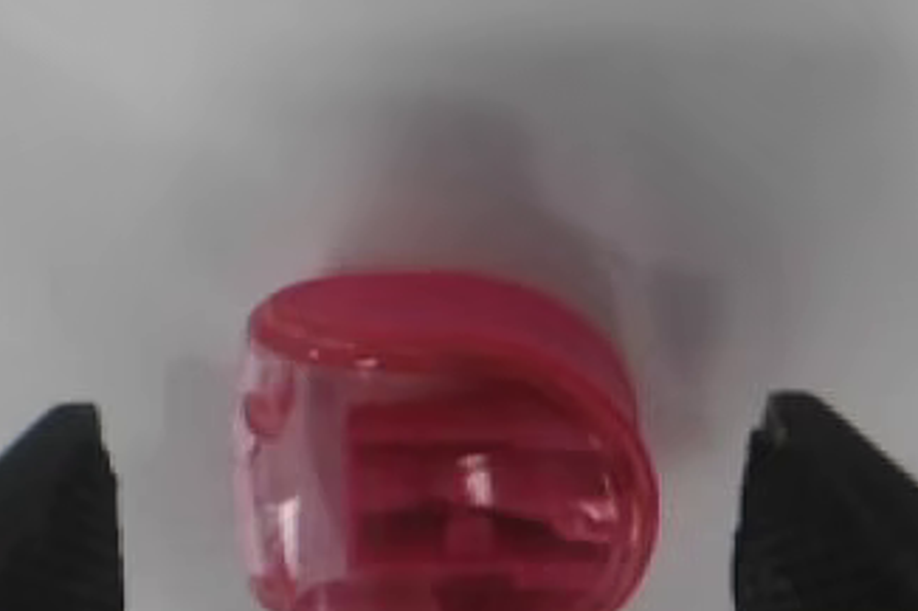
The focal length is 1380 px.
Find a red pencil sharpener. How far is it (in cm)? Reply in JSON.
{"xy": [446, 482], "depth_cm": 13.0}
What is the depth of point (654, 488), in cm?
13.0
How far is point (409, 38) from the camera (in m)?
0.14
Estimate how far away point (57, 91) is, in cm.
13.9
